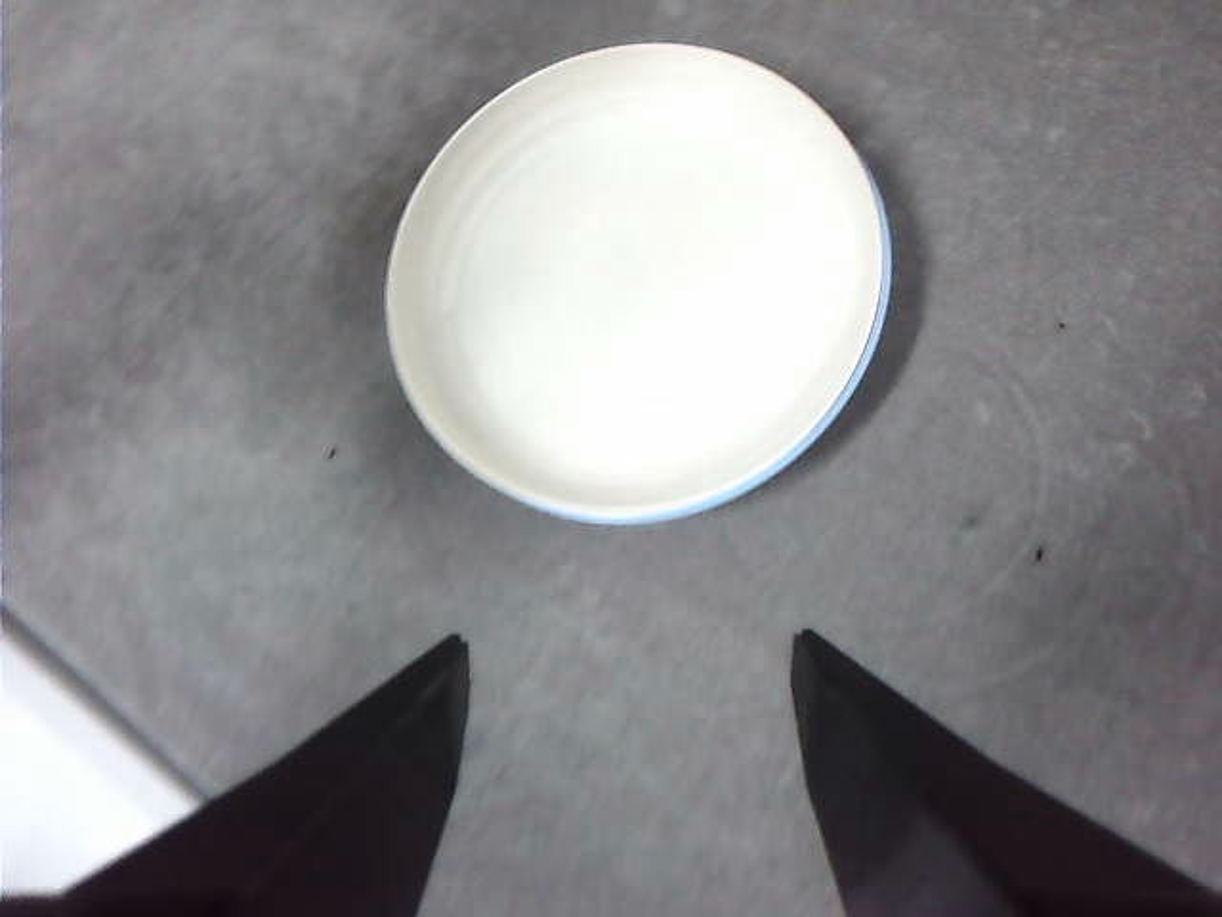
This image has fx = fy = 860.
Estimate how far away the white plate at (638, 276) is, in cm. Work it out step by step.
Real size ≈ 20.0 cm
Edges: (460, 461), (815, 106)
Size in the image = √((815 − 460)² + (461 − 106)²) = 502 px
Distance from the camera = focal length × real size ÷ size in the image = 860 × 20.0 ÷ 502 = 34.3 cm
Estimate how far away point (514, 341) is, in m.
0.381
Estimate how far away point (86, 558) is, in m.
0.428
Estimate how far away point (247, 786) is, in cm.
8.3
